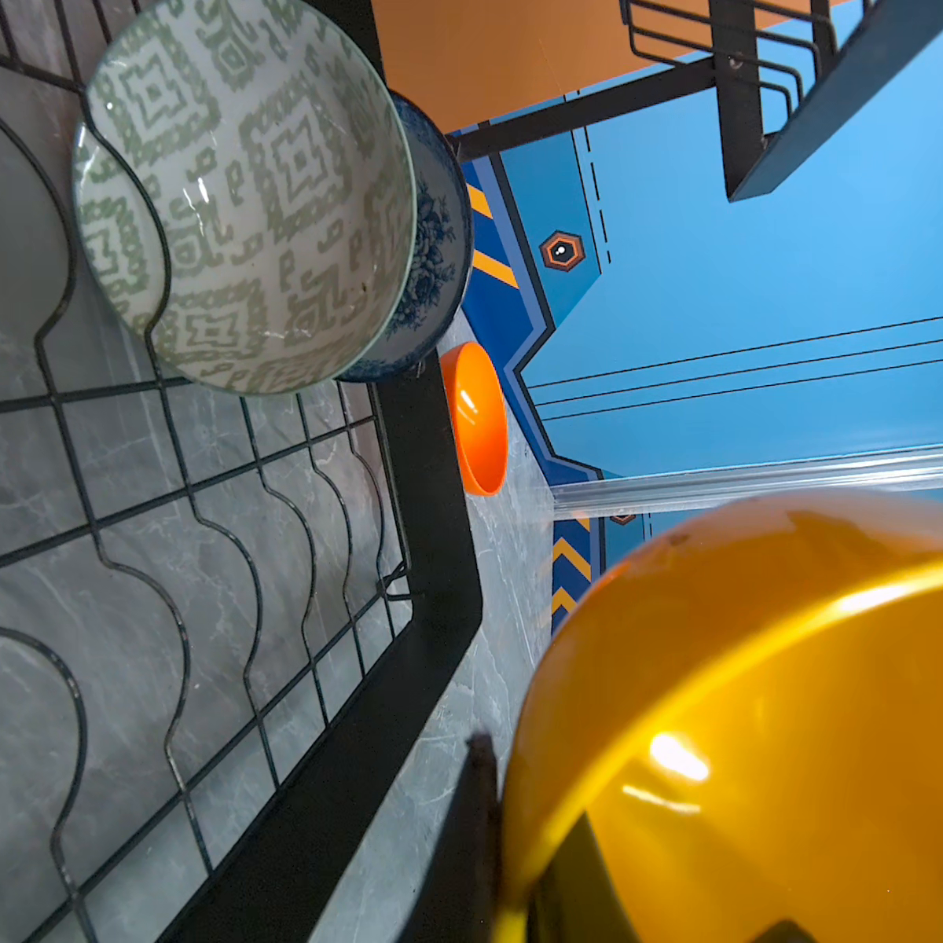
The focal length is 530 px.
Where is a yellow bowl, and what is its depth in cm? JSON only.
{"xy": [857, 777], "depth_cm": 11.9}
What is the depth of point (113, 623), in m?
0.19
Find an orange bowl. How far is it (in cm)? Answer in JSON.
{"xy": [475, 398], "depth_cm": 44.2}
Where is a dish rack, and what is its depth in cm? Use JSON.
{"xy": [50, 515], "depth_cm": 17.1}
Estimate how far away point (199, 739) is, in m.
0.21
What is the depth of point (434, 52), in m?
0.40
